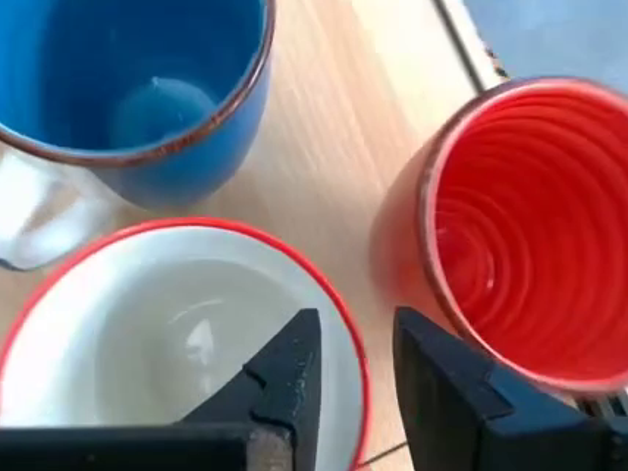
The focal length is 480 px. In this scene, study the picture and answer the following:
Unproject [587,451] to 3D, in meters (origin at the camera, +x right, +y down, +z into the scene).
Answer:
(0.024, 0.019, 0.041)

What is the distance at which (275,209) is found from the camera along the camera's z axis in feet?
0.72

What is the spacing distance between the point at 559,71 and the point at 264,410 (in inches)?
58.77

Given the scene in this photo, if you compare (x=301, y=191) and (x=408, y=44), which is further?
(x=408, y=44)

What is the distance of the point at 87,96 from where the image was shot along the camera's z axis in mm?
199

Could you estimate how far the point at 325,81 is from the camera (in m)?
0.23

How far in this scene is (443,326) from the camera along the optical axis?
0.401ft

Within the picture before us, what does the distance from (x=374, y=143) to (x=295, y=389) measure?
0.18m

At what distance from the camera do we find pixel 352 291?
0.22 m

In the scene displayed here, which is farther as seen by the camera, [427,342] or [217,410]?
[427,342]

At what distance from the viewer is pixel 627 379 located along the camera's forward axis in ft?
0.44

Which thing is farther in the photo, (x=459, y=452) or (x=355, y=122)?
(x=355, y=122)

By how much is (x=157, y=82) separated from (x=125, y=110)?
2.0cm

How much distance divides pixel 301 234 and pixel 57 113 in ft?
0.36

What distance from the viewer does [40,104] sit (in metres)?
0.17

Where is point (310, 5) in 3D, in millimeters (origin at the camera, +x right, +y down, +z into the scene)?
(-2, -115, 240)

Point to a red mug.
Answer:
(556, 234)

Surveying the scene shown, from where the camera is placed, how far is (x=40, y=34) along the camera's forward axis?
0.16 m
